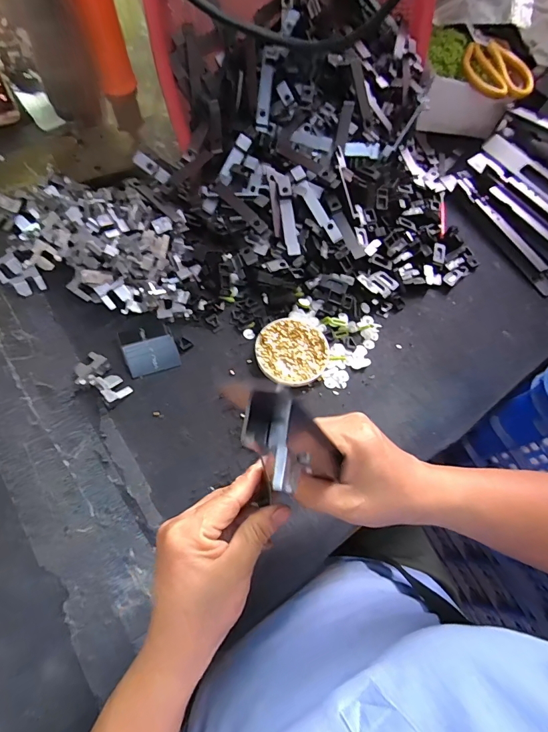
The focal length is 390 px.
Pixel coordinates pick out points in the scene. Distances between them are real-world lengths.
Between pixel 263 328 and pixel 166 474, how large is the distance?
180 mm

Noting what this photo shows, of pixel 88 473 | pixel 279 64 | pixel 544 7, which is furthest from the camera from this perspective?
pixel 544 7

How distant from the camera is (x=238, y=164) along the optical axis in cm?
48.5

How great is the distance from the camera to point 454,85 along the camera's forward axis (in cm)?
54.4

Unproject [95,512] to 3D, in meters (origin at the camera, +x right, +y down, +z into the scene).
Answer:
(-0.154, 0.127, 0.338)

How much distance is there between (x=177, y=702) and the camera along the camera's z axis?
216 millimetres

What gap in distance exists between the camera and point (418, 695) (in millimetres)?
222

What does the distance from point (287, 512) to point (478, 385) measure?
279 millimetres

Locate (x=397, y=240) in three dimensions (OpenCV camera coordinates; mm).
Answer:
(150, -152, 476)

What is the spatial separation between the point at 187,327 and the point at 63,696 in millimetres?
321

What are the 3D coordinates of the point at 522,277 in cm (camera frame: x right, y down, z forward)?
(32.2, -11.5, 50.7)

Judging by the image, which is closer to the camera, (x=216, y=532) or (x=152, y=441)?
(x=216, y=532)

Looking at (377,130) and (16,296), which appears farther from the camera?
(377,130)

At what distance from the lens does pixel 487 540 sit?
11.29 inches

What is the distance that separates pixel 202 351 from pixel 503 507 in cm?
30.1

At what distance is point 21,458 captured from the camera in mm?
352

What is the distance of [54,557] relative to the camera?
1.055 ft

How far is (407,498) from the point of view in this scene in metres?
0.244

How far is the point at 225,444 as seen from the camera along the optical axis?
0.372 meters

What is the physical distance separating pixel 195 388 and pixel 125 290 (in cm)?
13.3

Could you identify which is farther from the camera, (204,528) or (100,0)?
(100,0)

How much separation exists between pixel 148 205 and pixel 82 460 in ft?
0.930

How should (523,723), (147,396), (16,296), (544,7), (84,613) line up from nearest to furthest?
(523,723)
(84,613)
(147,396)
(16,296)
(544,7)
